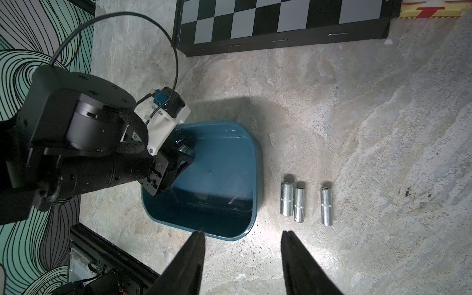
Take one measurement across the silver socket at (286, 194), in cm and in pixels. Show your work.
Physical size ≈ 4.8 cm
Edge pixels: (286, 215), (287, 182)
Size in pixels = √((287 - 286)² + (215 - 182)²) = 33 px
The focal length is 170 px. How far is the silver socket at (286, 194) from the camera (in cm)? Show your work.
Distance = focal length · physical size / size in pixels = 170 · 4.8 / 33 = 24.7 cm
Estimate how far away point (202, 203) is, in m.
0.331
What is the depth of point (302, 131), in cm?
25.5
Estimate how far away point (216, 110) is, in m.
0.319
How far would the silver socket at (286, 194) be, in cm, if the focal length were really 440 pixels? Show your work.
Distance = focal length · physical size / size in pixels = 440 · 4.8 / 33 = 64.0 cm
